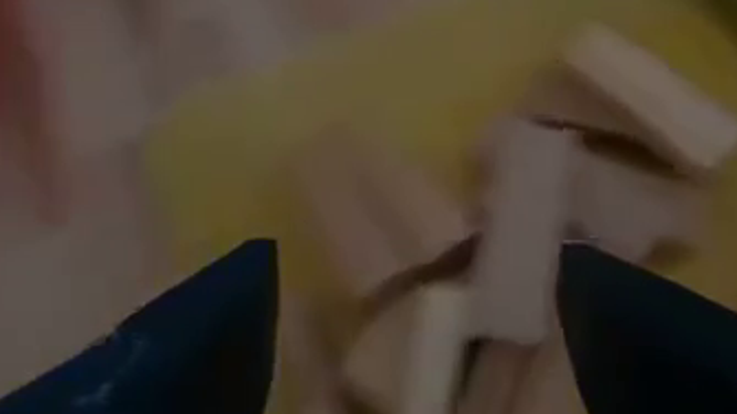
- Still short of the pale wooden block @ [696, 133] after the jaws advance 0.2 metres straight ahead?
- no
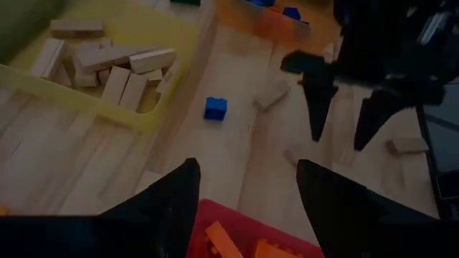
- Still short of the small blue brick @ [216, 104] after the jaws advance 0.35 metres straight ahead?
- no
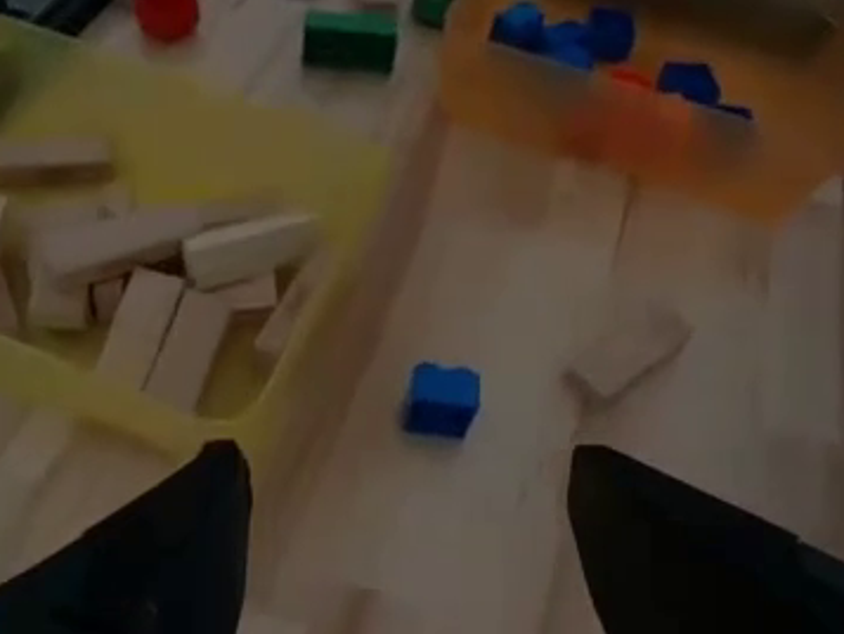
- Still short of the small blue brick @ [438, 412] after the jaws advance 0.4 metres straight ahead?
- no
